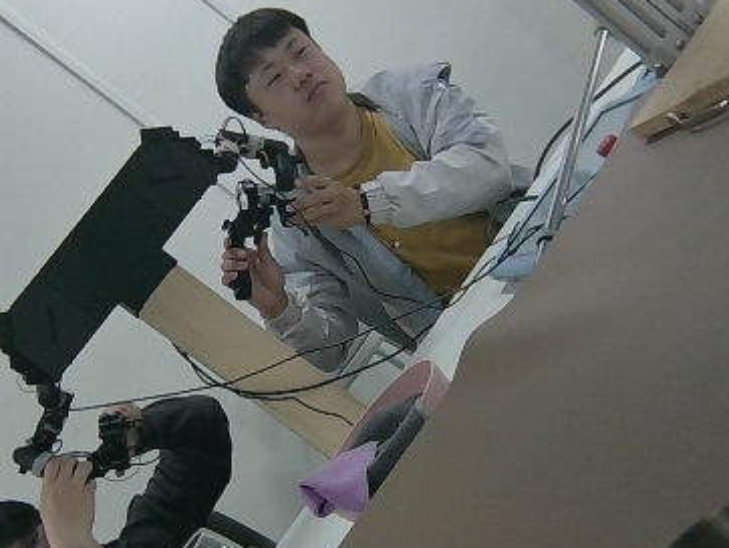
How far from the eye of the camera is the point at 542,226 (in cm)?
119.9

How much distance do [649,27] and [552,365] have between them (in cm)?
39.9

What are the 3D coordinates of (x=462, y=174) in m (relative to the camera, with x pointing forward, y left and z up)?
(1.584, -0.160, 0.163)

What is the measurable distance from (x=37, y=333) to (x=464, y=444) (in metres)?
0.82

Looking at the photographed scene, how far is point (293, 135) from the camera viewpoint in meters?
1.77

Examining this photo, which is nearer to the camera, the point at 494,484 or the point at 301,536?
the point at 494,484

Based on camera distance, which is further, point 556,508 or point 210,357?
point 210,357

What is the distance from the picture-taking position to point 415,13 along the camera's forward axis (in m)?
2.99

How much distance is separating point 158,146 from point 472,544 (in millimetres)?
973

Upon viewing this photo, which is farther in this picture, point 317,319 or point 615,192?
point 317,319

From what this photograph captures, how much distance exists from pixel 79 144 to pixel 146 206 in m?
1.38

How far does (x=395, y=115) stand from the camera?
5.810 ft

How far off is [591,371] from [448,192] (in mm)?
1001

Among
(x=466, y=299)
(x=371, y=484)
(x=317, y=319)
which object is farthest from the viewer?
(x=317, y=319)

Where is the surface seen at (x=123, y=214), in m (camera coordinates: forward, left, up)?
(1.368, 0.354, 0.088)

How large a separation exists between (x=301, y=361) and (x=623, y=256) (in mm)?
778

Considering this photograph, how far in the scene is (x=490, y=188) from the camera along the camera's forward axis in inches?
63.88

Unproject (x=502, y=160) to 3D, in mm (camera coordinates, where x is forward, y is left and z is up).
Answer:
(1638, -232, 191)

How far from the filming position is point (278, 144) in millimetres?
1530

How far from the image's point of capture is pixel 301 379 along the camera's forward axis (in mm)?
1393

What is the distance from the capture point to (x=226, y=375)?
4.525ft

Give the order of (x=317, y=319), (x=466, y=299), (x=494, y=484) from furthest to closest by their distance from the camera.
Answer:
(x=317, y=319)
(x=466, y=299)
(x=494, y=484)

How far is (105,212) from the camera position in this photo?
136.1 cm
